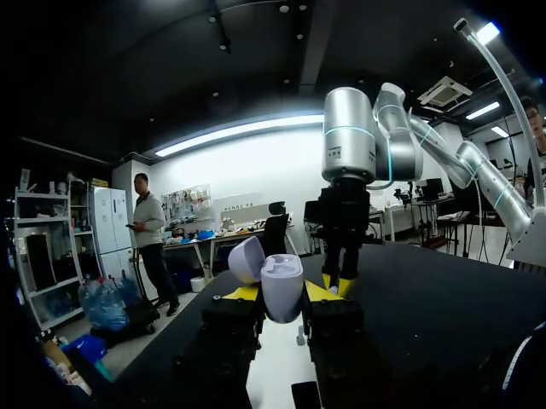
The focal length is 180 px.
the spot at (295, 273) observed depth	9.9cm.
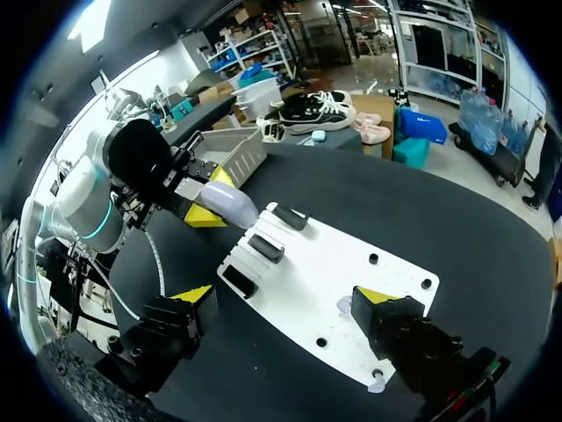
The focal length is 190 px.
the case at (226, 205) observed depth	14.2cm.
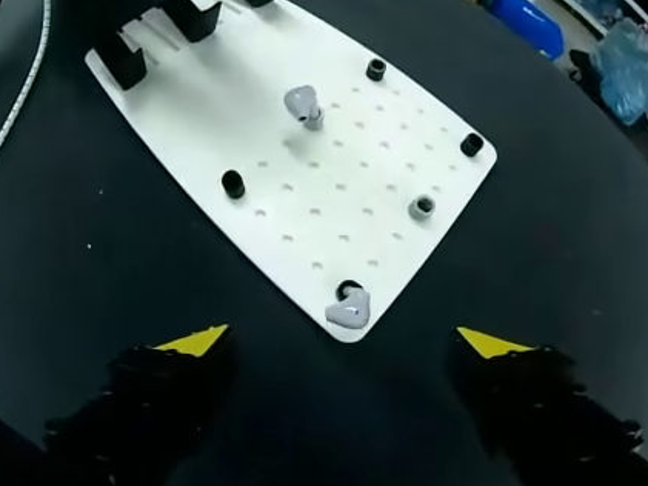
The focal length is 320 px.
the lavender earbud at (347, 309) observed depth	12.6cm.
